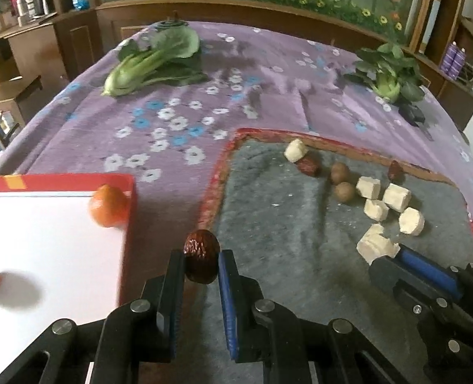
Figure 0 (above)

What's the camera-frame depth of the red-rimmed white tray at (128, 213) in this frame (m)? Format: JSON {"estimate_m": 0.182}
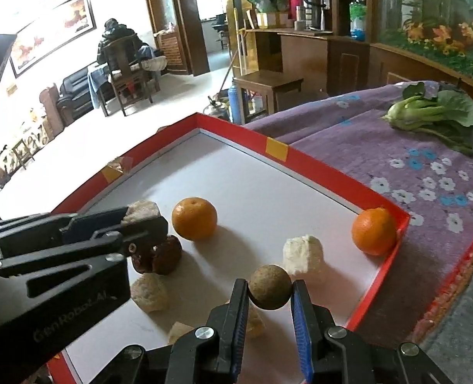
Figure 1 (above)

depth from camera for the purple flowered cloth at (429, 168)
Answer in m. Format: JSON {"estimate_m": 0.218}
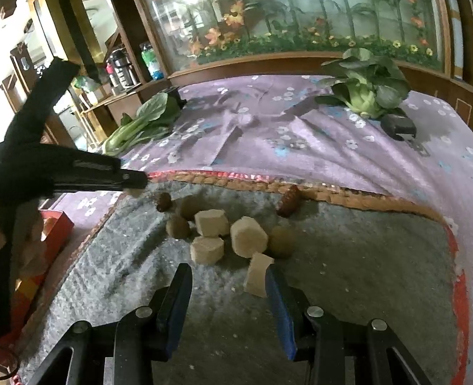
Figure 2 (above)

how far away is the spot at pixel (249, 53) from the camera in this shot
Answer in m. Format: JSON {"estimate_m": 1.124}
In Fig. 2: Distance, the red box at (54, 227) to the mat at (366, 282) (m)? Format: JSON {"estimate_m": 0.371}
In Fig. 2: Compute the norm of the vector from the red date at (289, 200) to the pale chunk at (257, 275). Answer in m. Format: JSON {"estimate_m": 0.079}
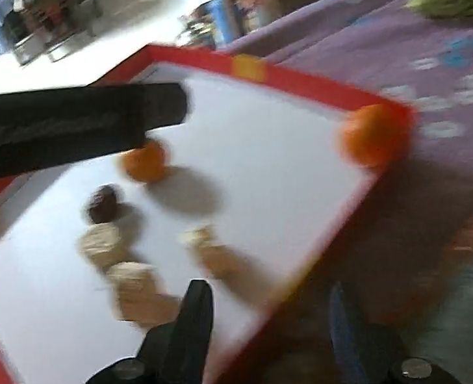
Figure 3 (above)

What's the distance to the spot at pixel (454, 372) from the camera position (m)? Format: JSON {"estimate_m": 0.138}
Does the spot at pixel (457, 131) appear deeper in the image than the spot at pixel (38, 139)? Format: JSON {"estimate": true}
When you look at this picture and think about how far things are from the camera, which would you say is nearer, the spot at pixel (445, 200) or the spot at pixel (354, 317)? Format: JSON {"estimate": "spot at pixel (354, 317)"}
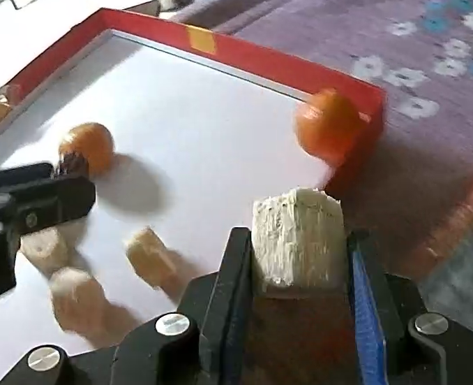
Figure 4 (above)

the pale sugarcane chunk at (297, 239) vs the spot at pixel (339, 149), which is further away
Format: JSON {"estimate": "spot at pixel (339, 149)"}
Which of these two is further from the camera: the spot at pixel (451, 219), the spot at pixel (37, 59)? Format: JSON {"estimate": "spot at pixel (37, 59)"}
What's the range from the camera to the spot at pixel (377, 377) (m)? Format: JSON {"estimate_m": 0.071}
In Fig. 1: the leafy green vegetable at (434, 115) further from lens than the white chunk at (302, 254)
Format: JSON {"estimate": true}
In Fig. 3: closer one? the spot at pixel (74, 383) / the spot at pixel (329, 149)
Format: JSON {"estimate": "spot at pixel (74, 383)"}
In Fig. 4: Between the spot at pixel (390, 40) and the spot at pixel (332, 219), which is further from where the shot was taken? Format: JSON {"estimate": "spot at pixel (390, 40)"}
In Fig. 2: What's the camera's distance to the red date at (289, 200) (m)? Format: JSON {"estimate_m": 0.193}
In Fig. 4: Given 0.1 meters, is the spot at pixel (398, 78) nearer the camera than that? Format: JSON {"estimate": false}
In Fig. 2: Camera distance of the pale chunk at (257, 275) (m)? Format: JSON {"estimate_m": 0.140}
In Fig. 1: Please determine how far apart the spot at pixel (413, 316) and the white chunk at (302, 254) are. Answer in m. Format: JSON {"estimate_m": 0.094}
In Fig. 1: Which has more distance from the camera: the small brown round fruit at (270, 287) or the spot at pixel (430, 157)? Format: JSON {"estimate": "spot at pixel (430, 157)"}
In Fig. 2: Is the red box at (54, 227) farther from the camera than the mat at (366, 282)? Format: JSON {"estimate": true}
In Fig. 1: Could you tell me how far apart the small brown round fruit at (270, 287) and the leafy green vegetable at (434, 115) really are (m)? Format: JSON {"estimate_m": 0.364}
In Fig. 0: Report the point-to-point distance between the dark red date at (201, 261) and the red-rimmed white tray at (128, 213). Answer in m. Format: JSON {"estimate_m": 0.092}
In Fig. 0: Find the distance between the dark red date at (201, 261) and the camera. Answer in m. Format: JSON {"estimate_m": 0.121}
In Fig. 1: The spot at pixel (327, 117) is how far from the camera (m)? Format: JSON {"estimate_m": 0.313}
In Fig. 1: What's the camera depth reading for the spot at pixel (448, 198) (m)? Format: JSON {"estimate_m": 0.181}
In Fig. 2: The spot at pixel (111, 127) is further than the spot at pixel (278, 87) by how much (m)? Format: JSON {"estimate_m": 1.467}
